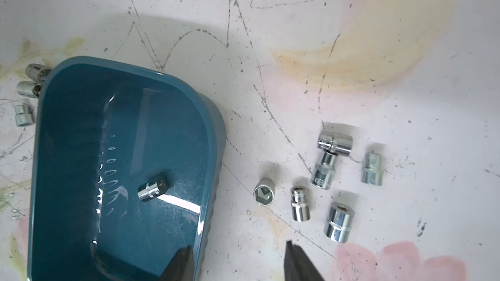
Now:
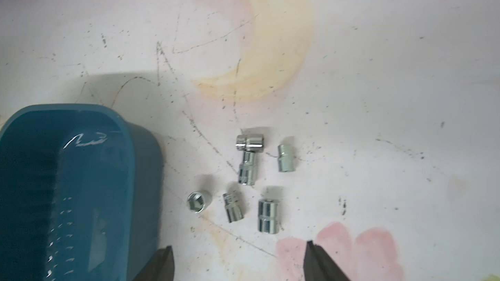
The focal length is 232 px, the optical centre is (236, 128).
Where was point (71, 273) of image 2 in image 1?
[119, 223]
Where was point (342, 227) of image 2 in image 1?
[414, 247]
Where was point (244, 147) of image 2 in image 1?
[328, 147]
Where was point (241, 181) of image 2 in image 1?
[315, 182]
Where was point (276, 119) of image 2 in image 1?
[368, 120]
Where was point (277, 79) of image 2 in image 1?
[382, 72]
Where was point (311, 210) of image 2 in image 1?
[383, 224]
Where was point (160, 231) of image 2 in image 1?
[214, 207]
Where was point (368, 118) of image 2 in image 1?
[484, 144]
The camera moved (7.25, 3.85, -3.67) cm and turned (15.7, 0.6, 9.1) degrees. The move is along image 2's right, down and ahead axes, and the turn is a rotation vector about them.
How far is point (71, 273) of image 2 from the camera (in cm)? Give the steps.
Same point in image 1: (119, 223)
Lens distortion: small, but non-square pixels can throw off triangulation
Estimated depth ≈ 26.6 cm
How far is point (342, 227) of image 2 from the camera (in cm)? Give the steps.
Same point in image 1: (414, 247)
Lens distortion: small, but non-square pixels can throw off triangulation
Estimated depth ≈ 20.7 cm
